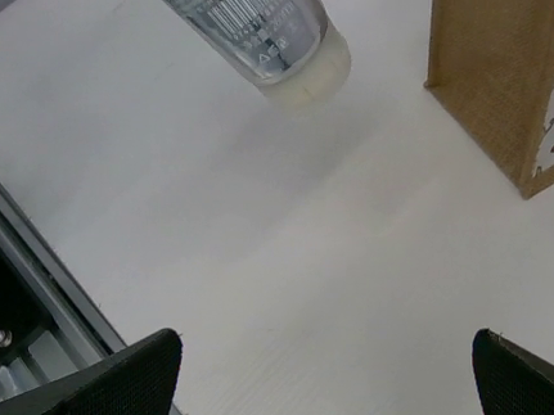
remaining fingertip advance to the bag @ column 552, row 72? In cm, please. Round it. Answer: 19cm
I need to line up with the bag @ column 552, row 72. How far sideways? In cm, please. Round it. Answer: 13cm right
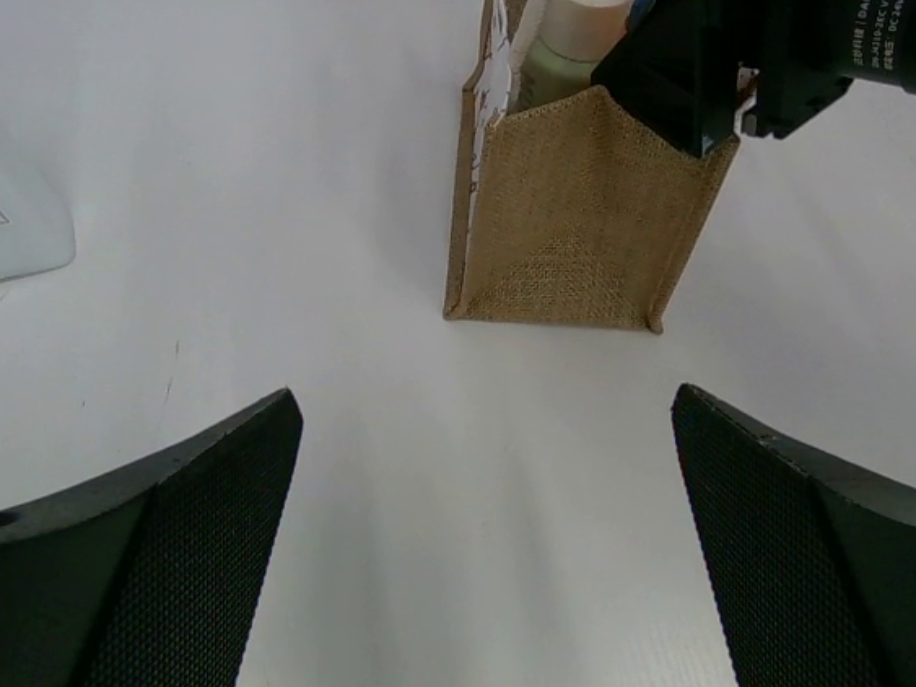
remaining fingertip advance to the cream-white bottle @ column 586, row 17? In cm, please. Round it. Answer: 25cm
I need to line up with the canvas bag @ column 581, row 212. How far sideways? In cm, please. Round it. Answer: 5cm right
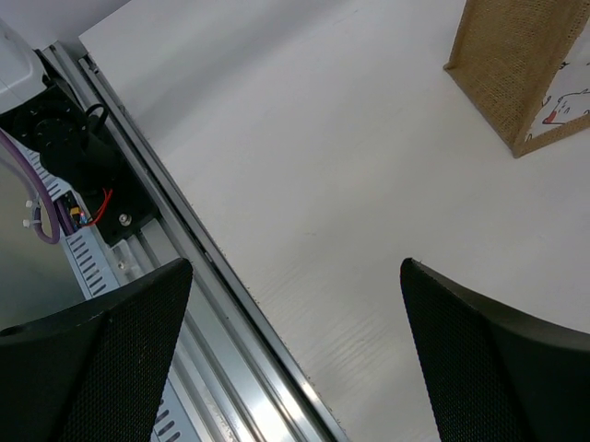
remaining fingertip advance to the bag @ column 519, row 62? In cm, please. Round it. Answer: 23cm
I need to line up with the bag @ column 519, row 62. How far sideways? In cm, please. Round it. Answer: 20cm right
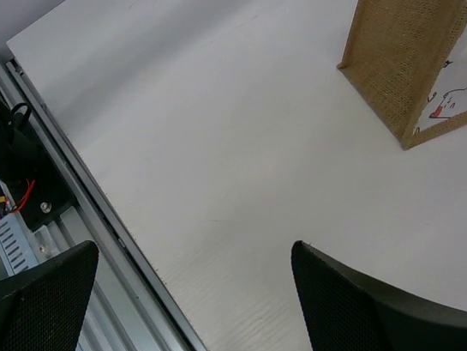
remaining fingertip advance to the bag @ column 405, row 53? In cm, please. Round it. Answer: 23cm
I need to line up with the bag @ column 405, row 53. How far sideways? In cm, please. Round it. Answer: 20cm right
